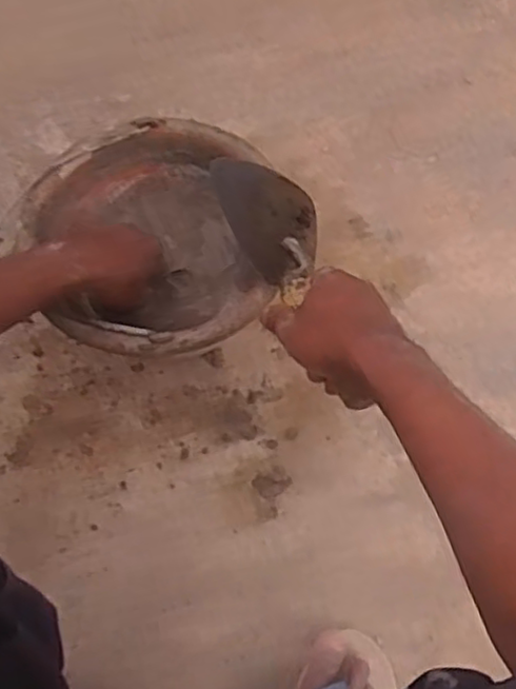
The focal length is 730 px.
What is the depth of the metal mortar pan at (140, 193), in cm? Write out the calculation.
Edge pixels: (12, 246), (237, 246)
Physical size ≈ 22.3 cm
Size in pixels = 237 − 12 = 225 px
Distance from the camera = focal length × physical size ÷ size in pixels = 730 × 22.3 ÷ 225 = 72.4 cm
